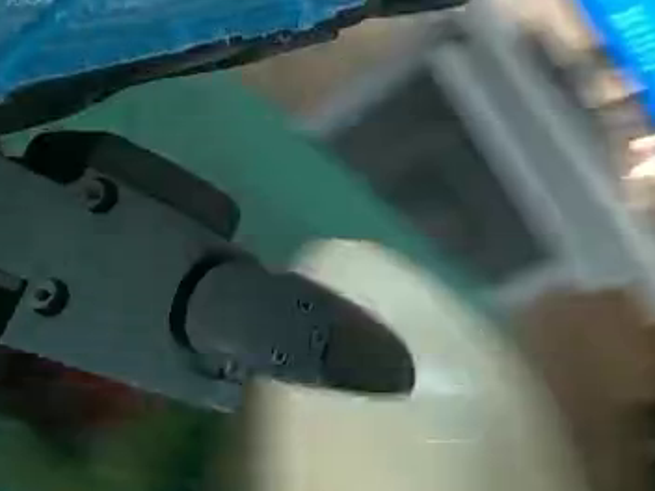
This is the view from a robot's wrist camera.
the depth at the spot at pixel <639, 237>?
Answer:
The spot at pixel <639, 237> is at a depth of 128.5 centimetres.
Can you tell me whether the spot at pixel <88, 465> or the spot at pixel <635, 21> is closer to the camera?
Answer:
Checking the spot at pixel <88, 465> against the spot at pixel <635, 21>, the one with less depth is the spot at pixel <88, 465>.
For this image, determine the depth of the spot at pixel <514, 263>.
Answer:
The picture puts the spot at pixel <514, 263> at a depth of 174.5 centimetres.
Can you tell me which is farther away, the spot at pixel <281, 432> or the spot at pixel <131, 136>?
Answer:
When the spot at pixel <281, 432> and the spot at pixel <131, 136> are compared by camera distance, the farther is the spot at pixel <131, 136>.
What's the depth to the spot at pixel <428, 387>?
Answer:
The camera sees the spot at pixel <428, 387> at a depth of 44.0 centimetres.
